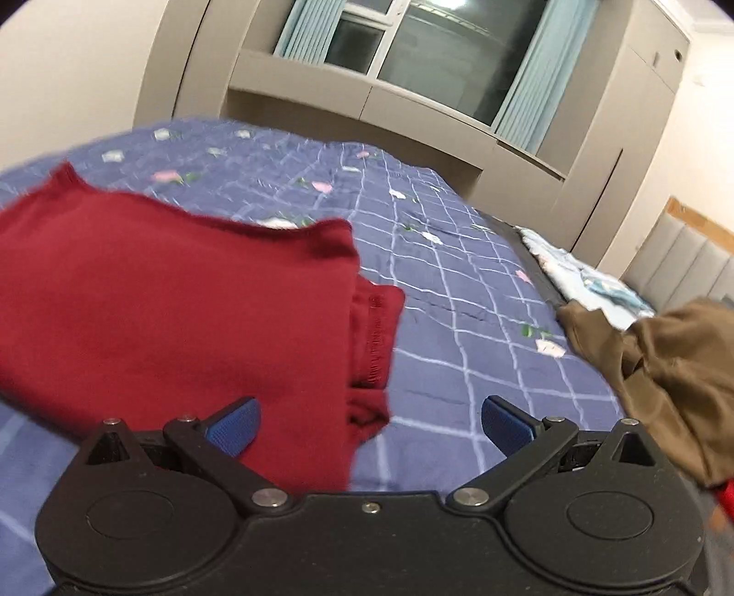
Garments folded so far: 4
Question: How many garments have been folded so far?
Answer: So far, 4 garments have been folded.

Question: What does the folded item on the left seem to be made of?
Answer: Soft fabric

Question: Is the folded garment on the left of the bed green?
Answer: No, the folded garment on the left is dark red.

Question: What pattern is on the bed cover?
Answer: White grid lines with scattered flowers

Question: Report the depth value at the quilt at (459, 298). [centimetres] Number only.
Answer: 37.9

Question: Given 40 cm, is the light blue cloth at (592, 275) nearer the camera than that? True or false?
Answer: false

